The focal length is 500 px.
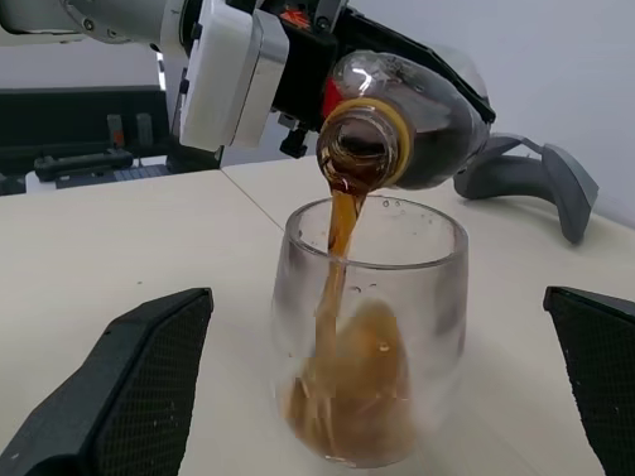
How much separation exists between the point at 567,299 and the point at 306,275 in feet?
0.289

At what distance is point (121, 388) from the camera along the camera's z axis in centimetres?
6.4

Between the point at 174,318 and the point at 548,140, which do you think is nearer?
the point at 174,318

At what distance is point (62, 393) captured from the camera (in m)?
0.063

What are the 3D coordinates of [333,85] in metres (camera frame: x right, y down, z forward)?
(0.005, -0.051, 0.167)

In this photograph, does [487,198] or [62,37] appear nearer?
[62,37]

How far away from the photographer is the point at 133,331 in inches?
2.91

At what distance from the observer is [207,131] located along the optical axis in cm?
17.9

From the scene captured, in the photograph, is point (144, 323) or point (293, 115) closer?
point (144, 323)

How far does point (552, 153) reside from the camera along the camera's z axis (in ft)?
1.942

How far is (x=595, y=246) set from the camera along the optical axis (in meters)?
0.564

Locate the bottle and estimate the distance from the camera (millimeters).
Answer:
[405, 124], 166 millimeters

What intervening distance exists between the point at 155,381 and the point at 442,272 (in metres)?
0.111

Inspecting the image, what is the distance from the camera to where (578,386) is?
0.090 metres

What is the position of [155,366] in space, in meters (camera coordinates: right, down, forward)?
(-0.024, 0.019, 0.073)

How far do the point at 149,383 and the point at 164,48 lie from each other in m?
0.195

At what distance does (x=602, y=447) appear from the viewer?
0.265ft

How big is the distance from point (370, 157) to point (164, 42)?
121 mm

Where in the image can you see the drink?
(338, 250)
